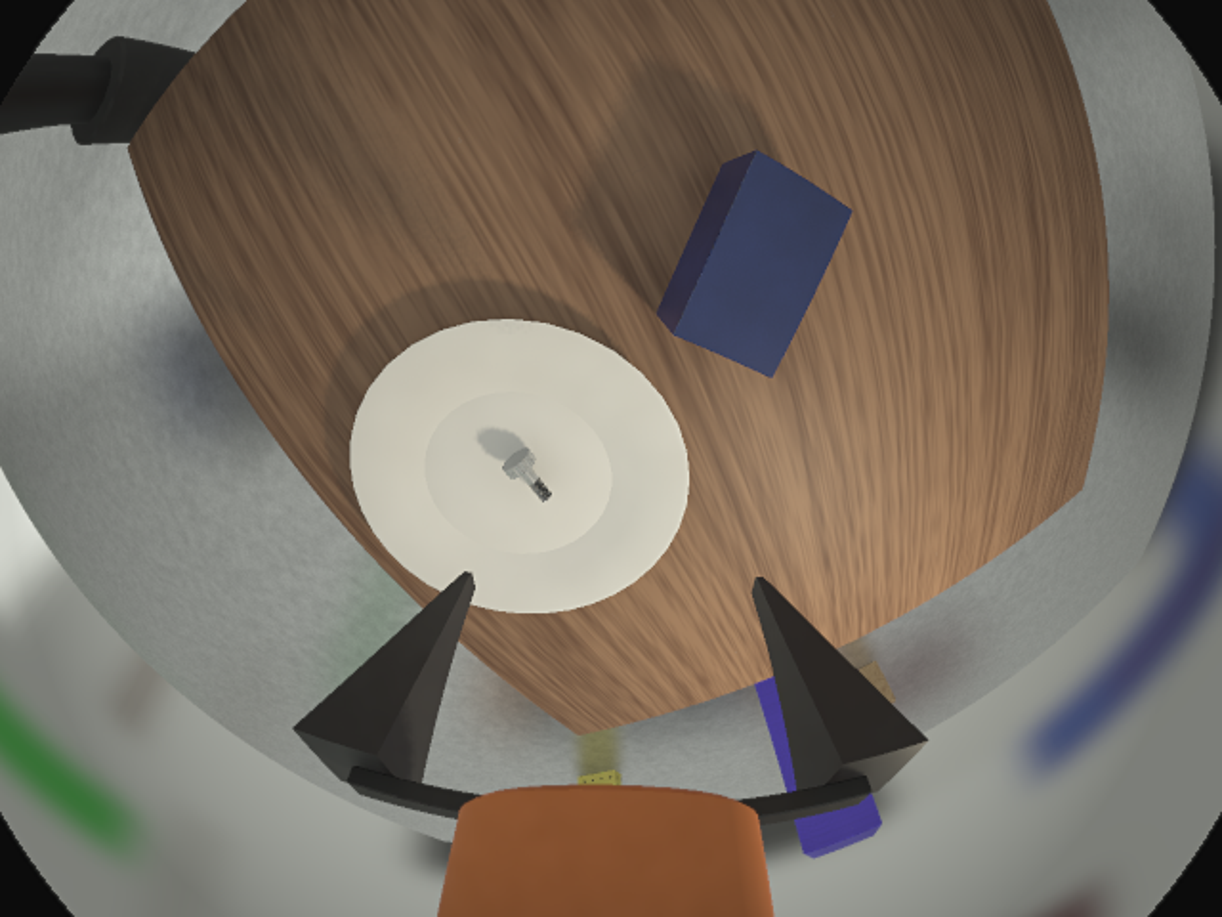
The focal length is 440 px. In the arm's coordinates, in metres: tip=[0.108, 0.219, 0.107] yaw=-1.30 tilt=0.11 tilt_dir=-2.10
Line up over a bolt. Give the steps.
Bolt: at (524, 467)
Spot straight below the gripper: (602, 450)
Offset right in the picture ~ -0.043 m
Offset up in the picture ~ -0.001 m
Picture right, in the arm's axes = (cos(yaw), sin(yaw)) = (cos(-1.30), sin(-1.30)) = (0.267, -0.964)
Picture up, in the arm's axes = (-sin(yaw), cos(yaw)) = (0.964, 0.267)
Move = offset right * picture right + offset up * picture up = -0.043 * (0.267, -0.964) + (-0.001) * (0.964, 0.267) = (-0.012, 0.041) m
Goal = tip + move = (0.108, 0.219) + (-0.012, 0.041) = (0.096, 0.260) m
Distance to move = sqrt((-0.012)**2 + 0.041**2) = 0.043 m
Lined up already (within 0.02 m)? 0.043 >= 0.02, so no
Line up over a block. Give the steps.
Block: at (753, 262)
Spot straight below the gripper: (602, 450)
Offset right in the picture ~ 0.061 m
Offset up in the picture ~ 0.112 m
Picture right, in the arm's axes = (cos(yaw), sin(yaw)) = (cos(-1.30), sin(-1.30)) = (0.267, -0.964)
Picture up, in the arm's axes = (-sin(yaw), cos(yaw)) = (0.964, 0.267)
Move = offset right * picture right + offset up * picture up = 0.061 * (0.267, -0.964) + 0.112 * (0.964, 0.267) = (0.124, -0.029) m
Goal = tip + move = (0.108, 0.219) + (0.124, -0.029) = (0.232, 0.190) m
Distance to move = sqrt(0.124**2 + (-0.029)**2) = 0.127 m
Lined up already (within 0.02 m)? 0.127 >= 0.02, so no
